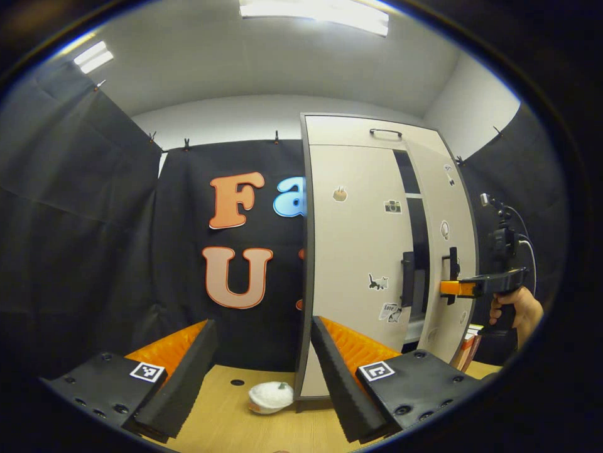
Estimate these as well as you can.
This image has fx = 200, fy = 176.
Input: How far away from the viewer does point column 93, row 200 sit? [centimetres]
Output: It's 40.5 centimetres away.
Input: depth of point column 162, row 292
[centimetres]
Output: The depth is 72.8 centimetres.
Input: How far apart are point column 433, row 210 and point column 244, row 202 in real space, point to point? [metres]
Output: About 0.812 metres apart.
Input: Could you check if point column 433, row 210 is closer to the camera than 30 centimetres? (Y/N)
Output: N
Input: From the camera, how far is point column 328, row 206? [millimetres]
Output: It's about 496 millimetres away.
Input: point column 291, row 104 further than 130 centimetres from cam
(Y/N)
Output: Y
